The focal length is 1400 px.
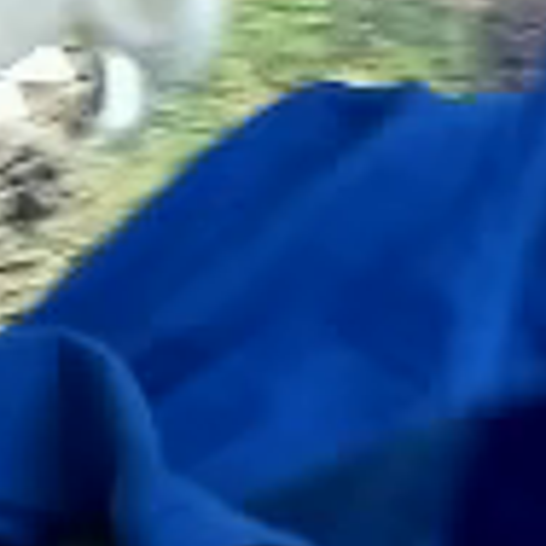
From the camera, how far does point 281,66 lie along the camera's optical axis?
510 mm

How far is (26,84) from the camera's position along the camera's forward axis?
0.450m

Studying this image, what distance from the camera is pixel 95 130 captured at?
0.464 metres

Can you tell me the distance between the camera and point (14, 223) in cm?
44.4

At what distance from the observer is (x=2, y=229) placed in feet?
1.449

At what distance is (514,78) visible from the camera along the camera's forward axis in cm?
57.1

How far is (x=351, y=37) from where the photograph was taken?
53.0 centimetres

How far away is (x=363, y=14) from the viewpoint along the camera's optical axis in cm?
53.4

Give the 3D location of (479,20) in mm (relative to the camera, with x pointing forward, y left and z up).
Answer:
(565, -80, 99)

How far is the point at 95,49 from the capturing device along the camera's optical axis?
0.466 m
